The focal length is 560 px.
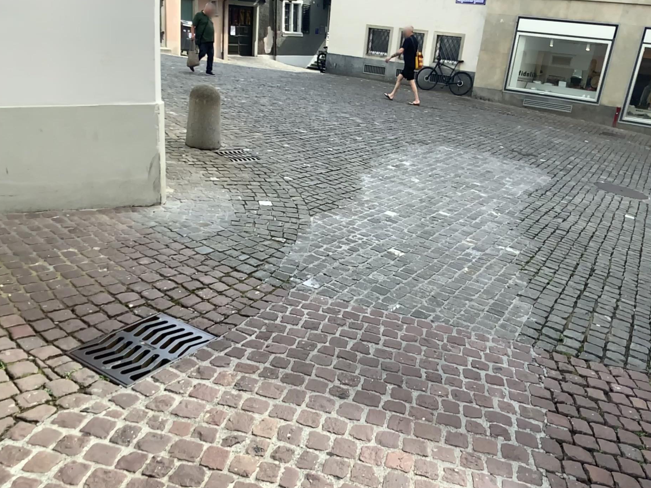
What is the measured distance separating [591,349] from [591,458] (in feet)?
3.67

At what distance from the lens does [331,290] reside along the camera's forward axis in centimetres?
342

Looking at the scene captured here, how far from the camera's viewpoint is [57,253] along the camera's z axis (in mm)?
3264

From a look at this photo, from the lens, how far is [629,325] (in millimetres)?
3664

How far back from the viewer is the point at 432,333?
3.06 metres

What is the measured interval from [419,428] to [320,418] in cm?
40

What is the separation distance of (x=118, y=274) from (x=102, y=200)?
1093 mm

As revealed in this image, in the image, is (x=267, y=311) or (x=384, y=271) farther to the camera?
(x=384, y=271)

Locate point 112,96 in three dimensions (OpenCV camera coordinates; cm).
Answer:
(-145, -101, 385)

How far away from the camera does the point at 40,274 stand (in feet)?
9.82

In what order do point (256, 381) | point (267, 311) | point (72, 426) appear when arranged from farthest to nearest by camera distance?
1. point (267, 311)
2. point (256, 381)
3. point (72, 426)

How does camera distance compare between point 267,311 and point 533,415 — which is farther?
point 267,311

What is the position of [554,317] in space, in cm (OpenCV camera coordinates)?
(145, 46, 357)

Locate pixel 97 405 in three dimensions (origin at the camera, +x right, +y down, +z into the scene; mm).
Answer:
(-855, 603, 2112)

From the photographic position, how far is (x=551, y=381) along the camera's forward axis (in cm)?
278

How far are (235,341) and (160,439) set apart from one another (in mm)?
748

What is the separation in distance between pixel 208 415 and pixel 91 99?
2560 mm

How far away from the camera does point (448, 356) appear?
9.31 feet

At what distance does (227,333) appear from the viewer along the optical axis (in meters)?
2.74

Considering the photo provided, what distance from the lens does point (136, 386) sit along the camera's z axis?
7.39 ft

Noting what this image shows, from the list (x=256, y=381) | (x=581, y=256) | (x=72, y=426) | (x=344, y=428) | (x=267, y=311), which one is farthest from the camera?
(x=581, y=256)

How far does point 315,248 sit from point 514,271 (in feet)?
5.00

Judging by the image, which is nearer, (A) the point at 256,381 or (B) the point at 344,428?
(B) the point at 344,428
